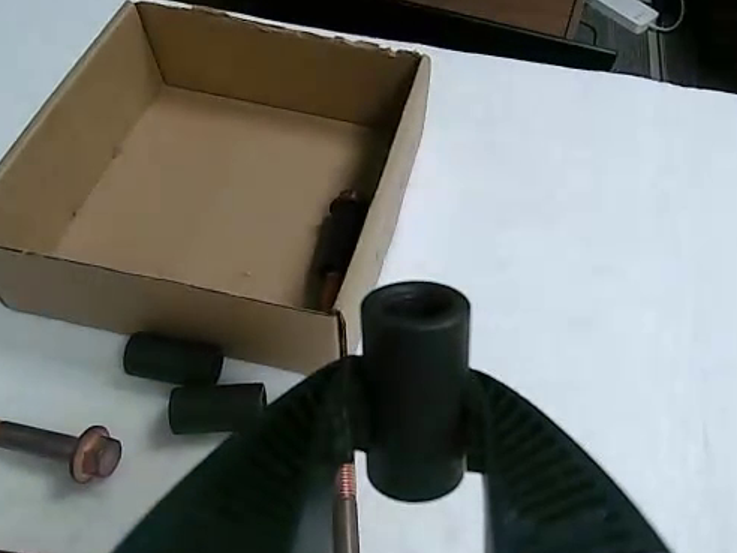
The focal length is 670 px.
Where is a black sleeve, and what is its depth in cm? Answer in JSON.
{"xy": [417, 382], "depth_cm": 11.9}
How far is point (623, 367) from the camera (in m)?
0.30
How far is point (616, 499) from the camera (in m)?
0.10
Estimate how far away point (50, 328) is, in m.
0.28
